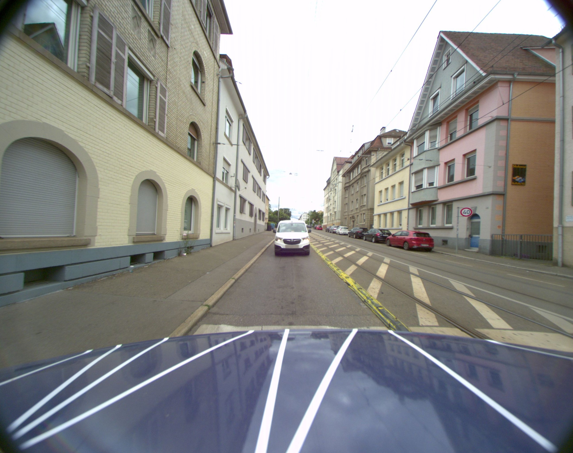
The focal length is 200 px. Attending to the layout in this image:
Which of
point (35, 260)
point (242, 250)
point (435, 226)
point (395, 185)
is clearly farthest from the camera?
point (395, 185)

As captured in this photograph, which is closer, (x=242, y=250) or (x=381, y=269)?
(x=381, y=269)

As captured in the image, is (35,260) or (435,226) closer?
(35,260)

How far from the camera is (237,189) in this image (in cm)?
1533

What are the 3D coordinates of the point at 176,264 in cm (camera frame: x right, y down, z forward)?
(-401, 128, 727)

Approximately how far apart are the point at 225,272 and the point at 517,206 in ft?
56.3

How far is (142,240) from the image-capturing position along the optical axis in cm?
625

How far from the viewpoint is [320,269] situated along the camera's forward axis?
27.9ft

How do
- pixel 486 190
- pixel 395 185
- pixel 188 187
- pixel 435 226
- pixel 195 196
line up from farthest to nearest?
pixel 395 185
pixel 435 226
pixel 486 190
pixel 195 196
pixel 188 187

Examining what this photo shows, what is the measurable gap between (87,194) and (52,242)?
111cm

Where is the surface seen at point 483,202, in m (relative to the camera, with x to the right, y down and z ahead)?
(12.45, -1.66, 12.79)

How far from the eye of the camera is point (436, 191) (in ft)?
55.5

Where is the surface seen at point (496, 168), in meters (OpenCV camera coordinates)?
(12.67, -3.63, 12.22)

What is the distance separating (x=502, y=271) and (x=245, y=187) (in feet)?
56.3

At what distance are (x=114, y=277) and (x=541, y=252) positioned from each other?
828 inches

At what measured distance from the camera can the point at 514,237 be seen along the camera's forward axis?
480 inches

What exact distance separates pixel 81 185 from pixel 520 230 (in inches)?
791

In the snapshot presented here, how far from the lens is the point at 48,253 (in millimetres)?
3588

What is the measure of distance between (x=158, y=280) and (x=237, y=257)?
420cm

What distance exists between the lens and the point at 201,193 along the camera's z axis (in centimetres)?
959

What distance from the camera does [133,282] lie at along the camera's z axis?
5111 millimetres

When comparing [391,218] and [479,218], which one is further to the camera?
[391,218]

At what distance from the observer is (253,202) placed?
21607 millimetres
